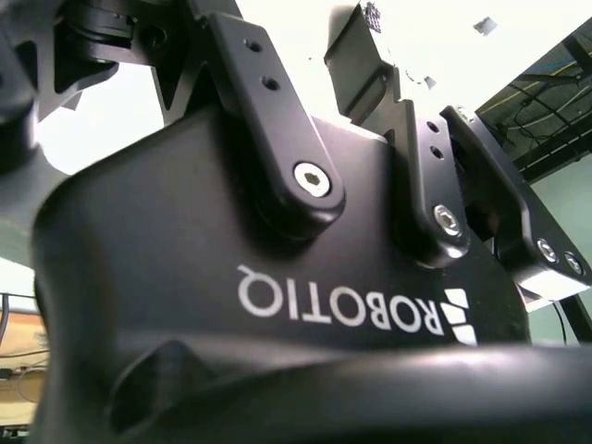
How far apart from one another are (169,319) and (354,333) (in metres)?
0.033

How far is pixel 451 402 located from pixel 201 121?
7.1 centimetres

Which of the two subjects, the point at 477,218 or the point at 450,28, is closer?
the point at 477,218

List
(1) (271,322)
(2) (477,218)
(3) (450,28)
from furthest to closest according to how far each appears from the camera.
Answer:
(3) (450,28)
(2) (477,218)
(1) (271,322)

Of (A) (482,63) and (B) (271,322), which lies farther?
(A) (482,63)

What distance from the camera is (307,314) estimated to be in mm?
66

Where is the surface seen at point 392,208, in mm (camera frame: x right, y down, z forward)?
(25, -3, 92)

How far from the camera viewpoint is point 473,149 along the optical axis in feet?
0.429

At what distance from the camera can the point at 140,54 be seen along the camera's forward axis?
4.60 inches

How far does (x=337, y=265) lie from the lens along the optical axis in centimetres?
7.5

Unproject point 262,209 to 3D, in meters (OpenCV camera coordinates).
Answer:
(-0.006, -0.002, 0.072)

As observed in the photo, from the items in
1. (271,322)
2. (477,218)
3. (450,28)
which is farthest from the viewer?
(450,28)

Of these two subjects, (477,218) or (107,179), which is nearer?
(107,179)

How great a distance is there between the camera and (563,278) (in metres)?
0.105

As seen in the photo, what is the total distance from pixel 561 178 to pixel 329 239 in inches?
56.04

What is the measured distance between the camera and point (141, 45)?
0.115 meters

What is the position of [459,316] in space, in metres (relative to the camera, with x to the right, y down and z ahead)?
(0.037, 0.022, 0.082)

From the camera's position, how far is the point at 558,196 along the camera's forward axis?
1.241 metres

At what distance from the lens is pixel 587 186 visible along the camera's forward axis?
1210 millimetres

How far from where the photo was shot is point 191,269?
6.1 centimetres

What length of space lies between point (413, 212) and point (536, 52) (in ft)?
0.524

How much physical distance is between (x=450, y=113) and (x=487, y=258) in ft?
0.216

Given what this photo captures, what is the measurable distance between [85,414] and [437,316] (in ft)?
0.219
